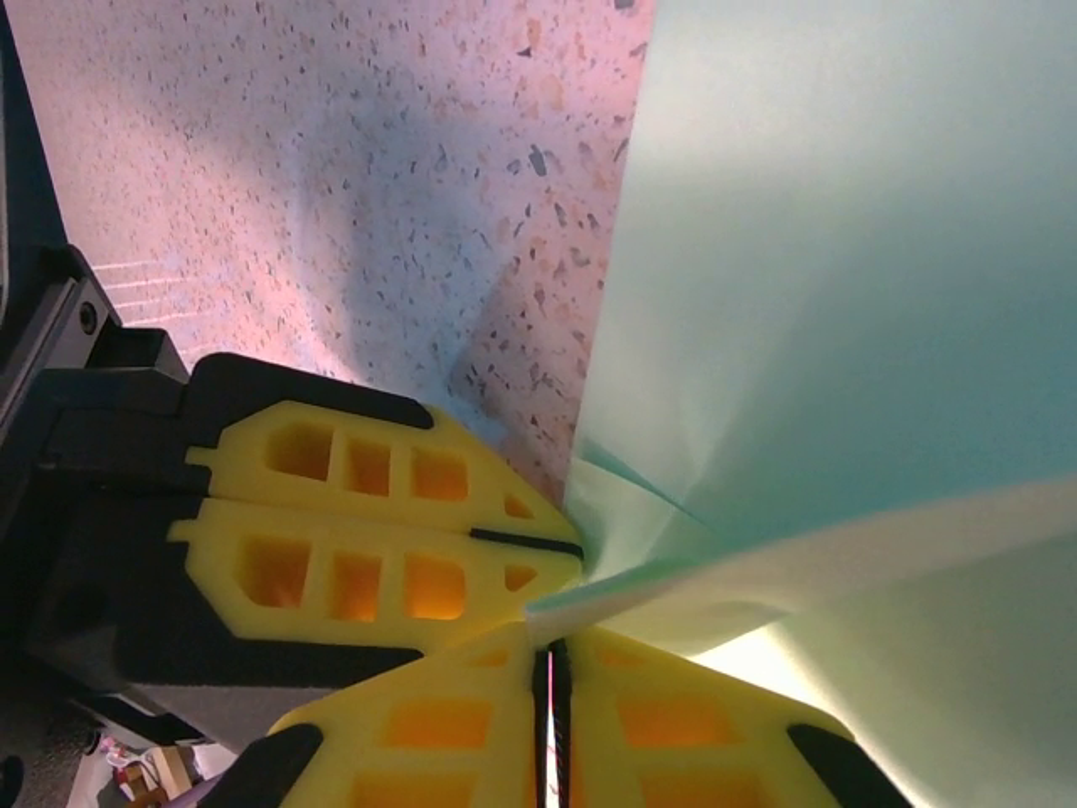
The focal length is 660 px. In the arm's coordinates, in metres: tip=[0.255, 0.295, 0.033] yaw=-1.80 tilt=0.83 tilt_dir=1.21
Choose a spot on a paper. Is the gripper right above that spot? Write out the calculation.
Paper: at (842, 253)
Going straight down, the gripper lands at: (638, 598)
Error right in the image: about 0.022 m
Error up in the image: about 0.055 m
Image right, in the arm's axes = (cos(yaw), sin(yaw)) = (cos(-1.80), sin(-1.80)) = (-0.227, -0.974)
Image up, in the arm's axes = (-sin(yaw), cos(yaw)) = (0.974, -0.227)
Move = error right * image right + error up * image up = 0.022 * (-0.227, -0.974) + 0.055 * (0.974, -0.227) = (0.049, -0.034) m
Target = tip + move = (0.255, 0.295) + (0.049, -0.034) = (0.304, 0.261) m
Distance to move = sqrt(0.049^2 + (-0.034)^2) = 0.060 m
Lined up (within 0.02 m)? 0.060 >= 0.02, so no
